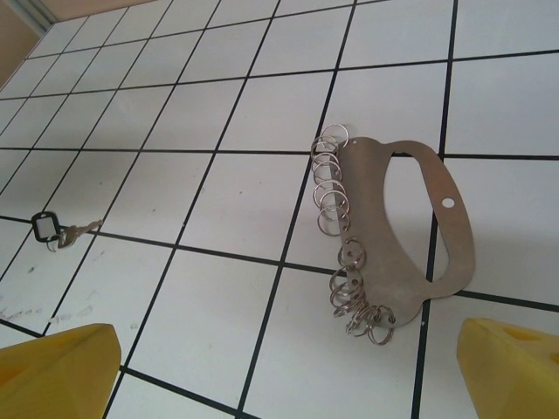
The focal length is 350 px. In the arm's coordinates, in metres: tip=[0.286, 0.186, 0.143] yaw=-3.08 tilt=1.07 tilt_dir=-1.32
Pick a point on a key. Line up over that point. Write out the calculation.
Key: pixel (71, 235)
Going straight down, the gripper lands at: (362, 390)
Offset right in the picture ≈ -0.269 m
Offset up in the picture ≈ 0.149 m
Picture right, in the arm's axes = (cos(yaw), sin(yaw)) = (cos(-3.08), sin(-3.08)) = (-0.998, -0.062)
Picture up, in the arm's axes = (-sin(yaw), cos(yaw)) = (0.062, -0.998)
Move = offset right × picture right + offset up × picture up = -0.269 × (-0.998, -0.062) + 0.149 × (0.062, -0.998) = (0.278, -0.132) m
Target = tip + move = (0.286, 0.186) + (0.278, -0.132) = (0.564, 0.054) m
Length of the move = √(0.278² + (-0.132)²) = 0.308 m
Lined up before moving (within 0.02 m)? 0.308 ≥ 0.02, so no
